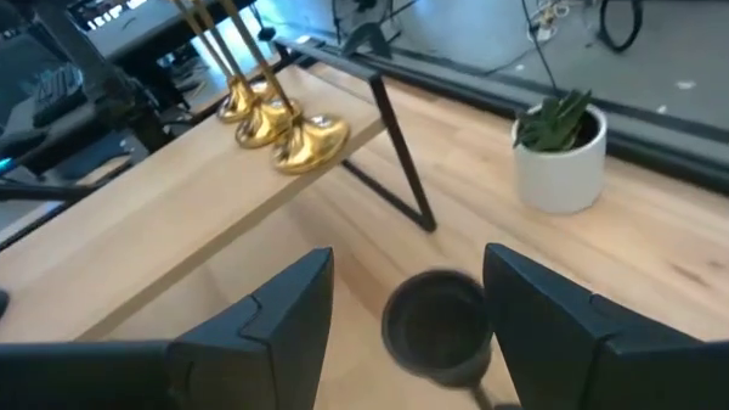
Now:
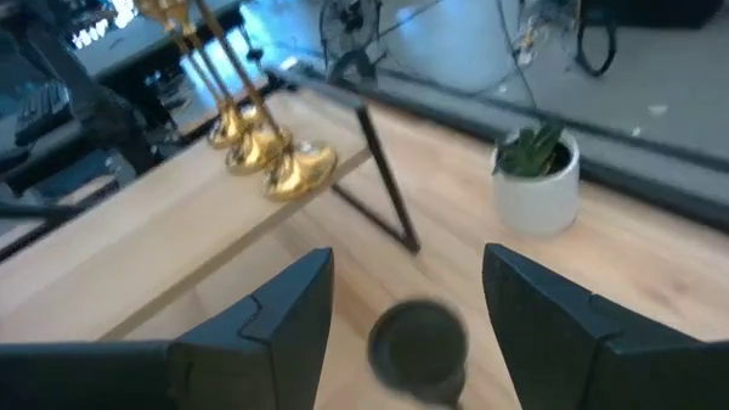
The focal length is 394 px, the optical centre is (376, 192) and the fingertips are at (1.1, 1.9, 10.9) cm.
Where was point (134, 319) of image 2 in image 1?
[144, 293]
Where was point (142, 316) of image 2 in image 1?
[152, 292]
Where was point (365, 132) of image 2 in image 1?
[378, 103]
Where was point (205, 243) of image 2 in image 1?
[215, 217]
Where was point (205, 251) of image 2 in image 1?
[215, 224]
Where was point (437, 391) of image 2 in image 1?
[456, 374]
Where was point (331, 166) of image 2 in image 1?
[343, 138]
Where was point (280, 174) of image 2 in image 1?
[290, 147]
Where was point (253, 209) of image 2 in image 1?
[263, 183]
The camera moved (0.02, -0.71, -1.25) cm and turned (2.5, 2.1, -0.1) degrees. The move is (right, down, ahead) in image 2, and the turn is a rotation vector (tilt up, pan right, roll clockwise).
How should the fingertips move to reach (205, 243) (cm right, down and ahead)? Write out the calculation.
Same point in image 1: (215, 217)
Lens distortion: small
With the camera's turn undone = (215, 217) rotated by (-2.5, -2.1, 0.1) degrees = (197, 235)
Disparity in x = 197 - 205 = -8 px, too small to triangulate
Depth by eye ~ 29.7 cm
Right of the camera = (x - centre x) * depth / focal length = (205 - 376) * 29.7 / 394 = -12.9 cm
Down from the camera = (y - centre y) * depth / focal length = (243 - 192) * 29.7 / 394 = 3.8 cm
From the fingertips = (right, down, depth) - fingertips = (-12.9, 3.8, 29.7) - (1.1, 1.9, 10.9) = (-14.0, 1.9, 18.8) cm
Is that point where the fingertips would close? no
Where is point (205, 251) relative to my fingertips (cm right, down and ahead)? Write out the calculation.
Same point in image 1: (215, 224)
Lens distortion: small
With the camera's turn undone = (215, 224) rotated by (-2.5, -2.1, 0.1) degrees = (197, 242)
Disparity in y = 242 - 251 = -9 px, too small to triangulate
Depth by eye ~ 29.1 cm
Right of the camera = (x - centre x) * depth / focal length = (205 - 376) * 29.1 / 394 = -12.6 cm
Down from the camera = (y - centre y) * depth / focal length = (251 - 192) * 29.1 / 394 = 4.4 cm
From the fingertips = (right, down, depth) - fingertips = (-12.6, 4.4, 29.1) - (1.1, 1.9, 10.9) = (-13.7, 2.5, 18.2) cm
Is that point where the fingertips would close? no
